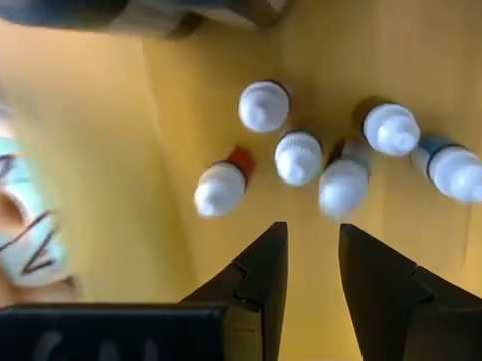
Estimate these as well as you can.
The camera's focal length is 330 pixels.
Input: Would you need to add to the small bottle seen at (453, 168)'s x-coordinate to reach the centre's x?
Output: No.
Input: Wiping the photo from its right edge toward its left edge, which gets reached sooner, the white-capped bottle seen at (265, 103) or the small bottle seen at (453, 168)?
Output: The small bottle.
